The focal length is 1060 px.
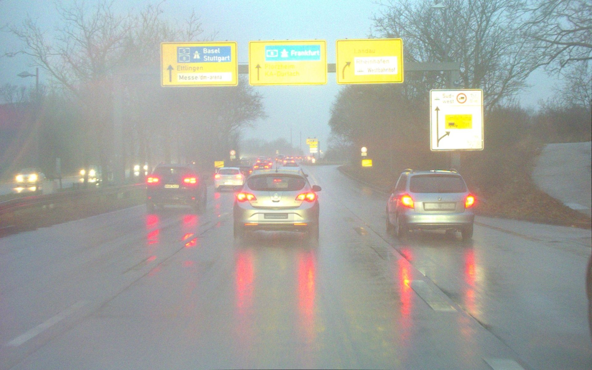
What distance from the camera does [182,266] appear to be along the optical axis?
47.5m

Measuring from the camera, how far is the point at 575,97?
46.6m

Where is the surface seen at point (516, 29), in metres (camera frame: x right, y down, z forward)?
(9.87, -6.66, 46.75)

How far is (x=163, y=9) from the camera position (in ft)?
154

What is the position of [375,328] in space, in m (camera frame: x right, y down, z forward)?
(3.67, 6.59, 47.50)

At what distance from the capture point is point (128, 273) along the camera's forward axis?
155 ft

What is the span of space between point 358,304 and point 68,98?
1578 cm

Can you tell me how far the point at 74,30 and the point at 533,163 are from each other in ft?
69.3

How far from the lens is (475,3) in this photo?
46.8 metres

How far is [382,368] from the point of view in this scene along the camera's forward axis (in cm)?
4721

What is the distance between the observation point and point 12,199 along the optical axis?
45845 mm

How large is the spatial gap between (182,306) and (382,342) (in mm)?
9121

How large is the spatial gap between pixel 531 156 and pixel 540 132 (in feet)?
3.76

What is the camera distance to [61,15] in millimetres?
46198

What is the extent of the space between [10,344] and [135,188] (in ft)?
127

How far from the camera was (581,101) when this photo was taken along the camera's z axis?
46.4 meters

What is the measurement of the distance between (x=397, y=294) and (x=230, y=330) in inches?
302

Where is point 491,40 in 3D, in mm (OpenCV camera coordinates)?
(8805, -6205, 47006)
